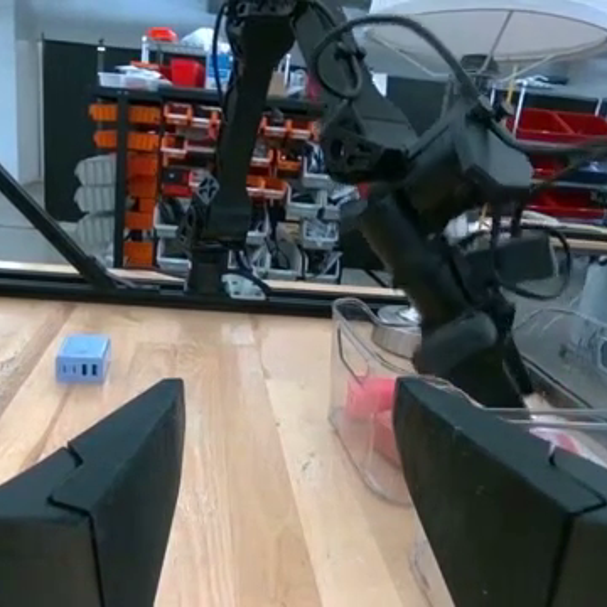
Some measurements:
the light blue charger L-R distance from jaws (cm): 15.4 to the left
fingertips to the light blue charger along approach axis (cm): 37.2
